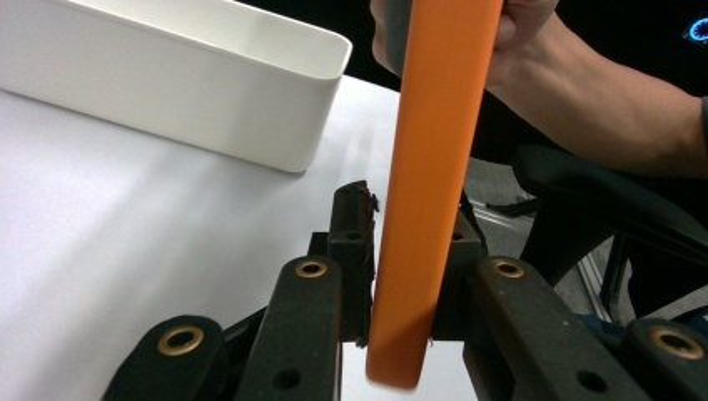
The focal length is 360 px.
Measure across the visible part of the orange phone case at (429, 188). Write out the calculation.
Real span: about 1.3 cm
Opposite edges: (389, 180), (458, 195)
Span in the image = sqrt((458 - 389)^2 + (195 - 180)^2) = 71 px
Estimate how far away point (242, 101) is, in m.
0.265
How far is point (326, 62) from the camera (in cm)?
32.9
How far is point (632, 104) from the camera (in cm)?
28.6
